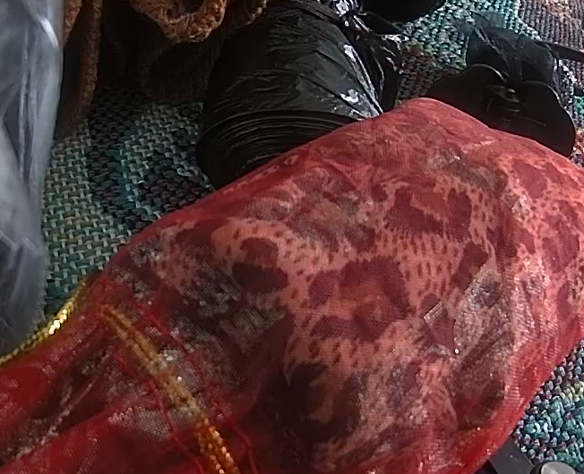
Depth ordering question: the spot at pixel (x=344, y=151) in front of the spot at pixel (x=92, y=316) relative to the camera?
no
Say how much deeper the spot at pixel (x=261, y=159) sits than the spot at pixel (x=95, y=375). I need it in inches.
2.2
Distance from the spot at pixel (x=113, y=452) to the spot at pixel (x=344, y=151)? I need it in inches.
2.3
Now find how far the spot at pixel (x=261, y=159) is from the spot at pixel (x=92, y=316). I need it in inches.
2.4
In this picture, how far from the camera is the spot at pixel (x=470, y=288)? I need it in inches.
3.0
Could you tell me how far apart the spot at pixel (x=50, y=332) and the spot at pixel (x=95, y=375) really are? I need it in inches.
0.4
What's the distance from my viewpoint to the spot at pixel (x=113, y=452)? I need it in inches.
2.2
